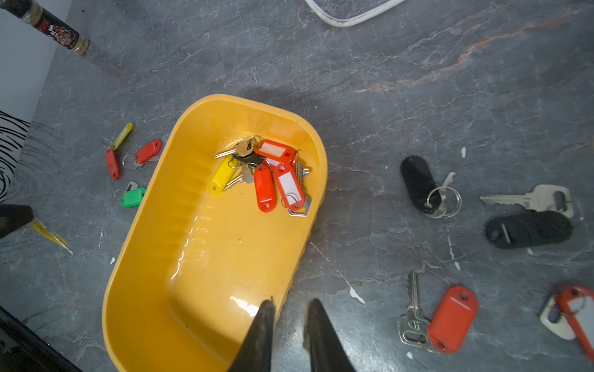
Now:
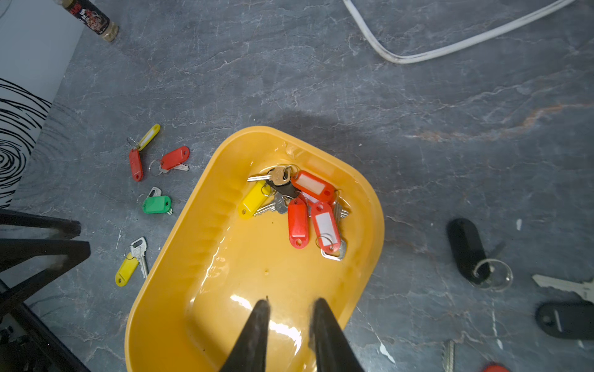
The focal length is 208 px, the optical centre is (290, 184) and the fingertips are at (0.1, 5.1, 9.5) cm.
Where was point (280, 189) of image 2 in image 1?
[246, 160]
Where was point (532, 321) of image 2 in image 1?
[484, 239]
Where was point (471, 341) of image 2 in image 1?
[432, 268]
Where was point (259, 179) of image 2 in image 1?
[226, 154]
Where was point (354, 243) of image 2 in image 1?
[317, 197]
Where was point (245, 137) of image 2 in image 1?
[203, 108]
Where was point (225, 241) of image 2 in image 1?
[199, 218]
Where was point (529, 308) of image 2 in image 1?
[480, 227]
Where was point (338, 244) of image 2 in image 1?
[302, 201]
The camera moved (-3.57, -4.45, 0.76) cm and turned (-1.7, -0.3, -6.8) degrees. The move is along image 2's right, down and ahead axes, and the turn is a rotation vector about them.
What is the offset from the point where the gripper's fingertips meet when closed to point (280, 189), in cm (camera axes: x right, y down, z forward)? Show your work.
Same point in image 1: (246, 160)
Lens distortion: small
With the camera's turn undone = (246, 160) rotated by (1.7, 0.3, 6.8) degrees = (250, 149)
Disparity in y = 149 - 189 = -40 px
Pixels from centre = 149 - 184 = -35 px
Depth = (focal length * move down - pixels from centre * move ahead) / disparity = (208 * (-4.45) - (-35) * 0.76) / (-40) = (-925.6 - (-26.6)) / (-40) = -899 / (-40) = 22.5 cm
Right of the camera = (x - centre x) * depth / focal length = (280 - 290) * 22.5 / 208 = -1.1 cm
Down from the camera = (y - centre y) * depth / focal length = (189 - 184) * 22.5 / 208 = 0.5 cm
From the fingertips = (right, down, depth) - fingertips = (-1.1, 0.5, 22.5) - (0.1, 5.1, 9.5) = (-1.2, -4.6, 13.0) cm
Between the fingers? no
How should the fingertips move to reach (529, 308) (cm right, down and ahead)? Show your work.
Same point in image 1: (480, 227)
Lens distortion: small, but non-square pixels can throw off triangulation
Estimated depth: about 16.2 cm
Right of the camera: about 18.7 cm
Down from the camera: about 9.0 cm
From the fingertips = (right, down, depth) - fingertips = (18.7, 9.0, 16.2) - (0.1, 5.1, 9.5) = (18.6, 3.9, 6.7) cm
Between the fingers? no
